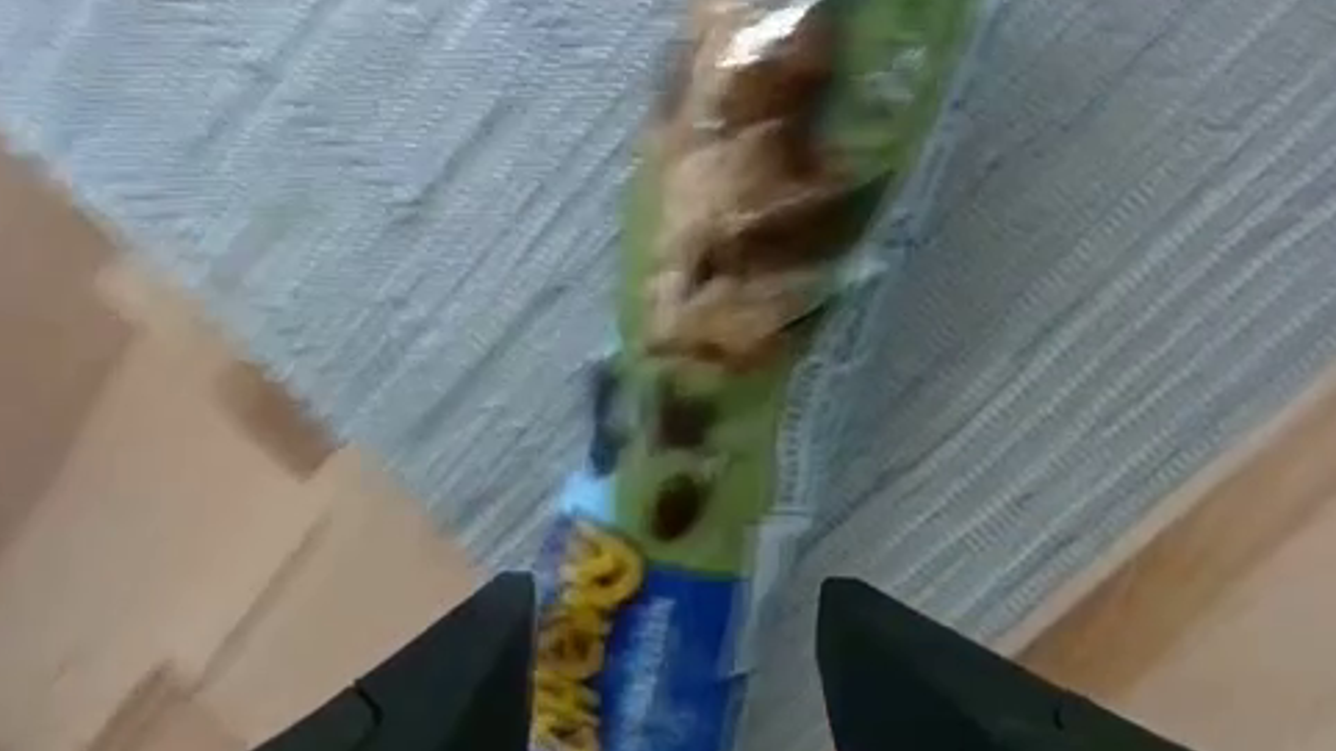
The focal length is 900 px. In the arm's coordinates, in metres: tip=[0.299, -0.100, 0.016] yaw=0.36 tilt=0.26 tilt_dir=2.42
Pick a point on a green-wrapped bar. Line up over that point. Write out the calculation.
Green-wrapped bar: at (744, 378)
Where the gripper would land: (694, 625)
Offset right in the image ≈ 0.006 m
Offset up in the image ≈ 0.030 m
Image right, in the arm's axes = (cos(yaw), sin(yaw)) = (cos(0.36), sin(0.36)) = (0.936, 0.352)
Image up, in the arm's axes = (-sin(yaw), cos(yaw)) = (-0.352, 0.936)
Move = offset right · image right + offset up · image up = 0.006 · (0.936, 0.352) + 0.030 · (-0.352, 0.936) = (-0.005, 0.030) m
Goal = tip + move = (0.299, -0.100) + (-0.005, 0.030) = (0.294, -0.070) m
Length of the move = √((-0.005)² + 0.030²) = 0.030 m
Already lined up (within 0.02 m)? 0.030 ≥ 0.02, so no
